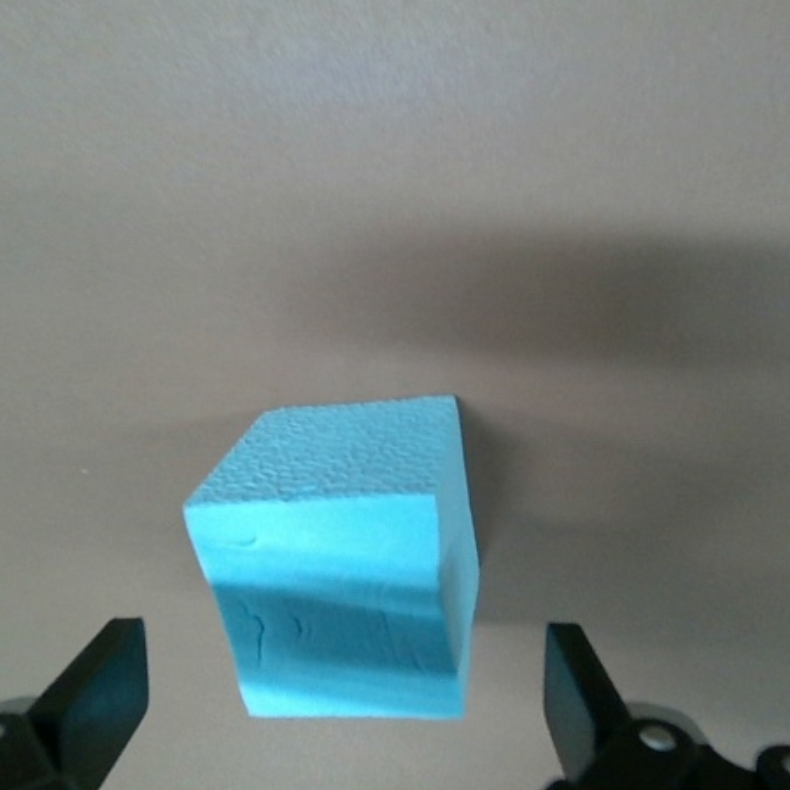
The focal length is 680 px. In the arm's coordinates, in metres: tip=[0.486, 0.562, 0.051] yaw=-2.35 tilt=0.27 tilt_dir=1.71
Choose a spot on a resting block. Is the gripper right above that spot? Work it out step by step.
Resting block: at (331, 529)
Where the gripper would land: (356, 625)
Error right in the image ≈ -0.005 m
Error up in the image ≈ 0.027 m
Image right, in the arm's axes = (cos(yaw), sin(yaw)) = (cos(-2.35), sin(-2.35)) = (-0.703, -0.711)
Image up, in the arm's axes = (-sin(yaw), cos(yaw)) = (0.711, -0.703)
Move = error right · image right + error up · image up = -0.005 · (-0.703, -0.711) + 0.027 · (0.711, -0.703) = (0.023, -0.015) m
New position = tip + move = (0.486, 0.562) + (0.023, -0.015) = (0.509, 0.547) m
Distance to move = √(0.023² + (-0.015)²) = 0.027 m
Lined up (within 0.02 m)? 0.027 ≥ 0.02, so no
